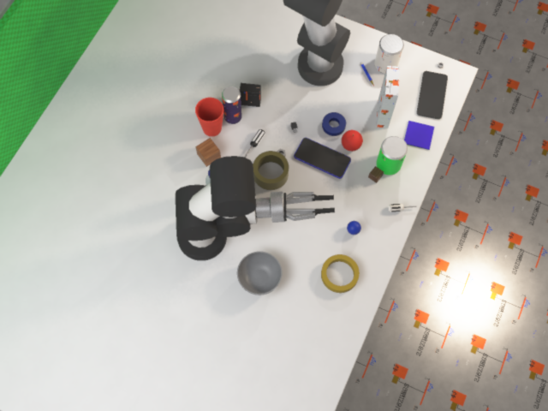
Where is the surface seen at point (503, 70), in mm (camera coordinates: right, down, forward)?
(1046, -614, 3291)

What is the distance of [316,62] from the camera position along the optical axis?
215.2 cm

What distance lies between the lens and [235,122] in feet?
7.051

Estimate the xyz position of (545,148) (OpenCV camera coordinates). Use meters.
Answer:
(1.180, -0.247, 3.140)

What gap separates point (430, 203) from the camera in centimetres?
303.8

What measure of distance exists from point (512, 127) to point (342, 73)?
4.141ft

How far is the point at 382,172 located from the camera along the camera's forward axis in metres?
2.073

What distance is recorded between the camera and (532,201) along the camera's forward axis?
3044 mm

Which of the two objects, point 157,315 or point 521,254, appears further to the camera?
point 521,254

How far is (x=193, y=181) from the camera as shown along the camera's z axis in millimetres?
2093

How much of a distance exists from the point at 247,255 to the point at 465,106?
166.7 cm

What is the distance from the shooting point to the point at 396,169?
2.066 meters

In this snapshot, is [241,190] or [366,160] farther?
[366,160]

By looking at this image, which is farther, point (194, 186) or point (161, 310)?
point (161, 310)

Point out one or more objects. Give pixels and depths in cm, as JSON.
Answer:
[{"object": "box", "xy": [388, 97], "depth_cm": 200.3}]

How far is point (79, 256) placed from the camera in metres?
2.003

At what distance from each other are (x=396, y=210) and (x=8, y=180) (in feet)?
3.674

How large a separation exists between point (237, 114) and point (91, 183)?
469mm
